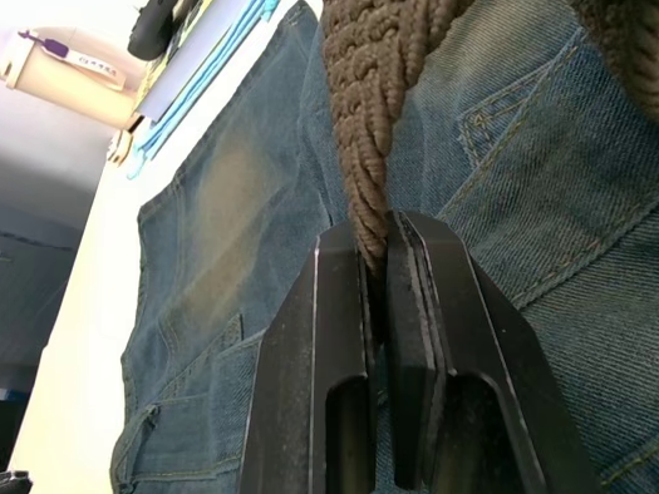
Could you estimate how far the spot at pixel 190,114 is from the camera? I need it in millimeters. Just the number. 589
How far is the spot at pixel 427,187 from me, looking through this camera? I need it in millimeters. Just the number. 186
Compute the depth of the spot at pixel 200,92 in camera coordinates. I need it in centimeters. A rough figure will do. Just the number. 56
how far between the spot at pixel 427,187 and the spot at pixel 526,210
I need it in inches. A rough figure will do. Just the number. 2
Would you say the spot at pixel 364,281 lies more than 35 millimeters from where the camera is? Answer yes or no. yes
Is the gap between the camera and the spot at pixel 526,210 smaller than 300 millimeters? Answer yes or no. yes
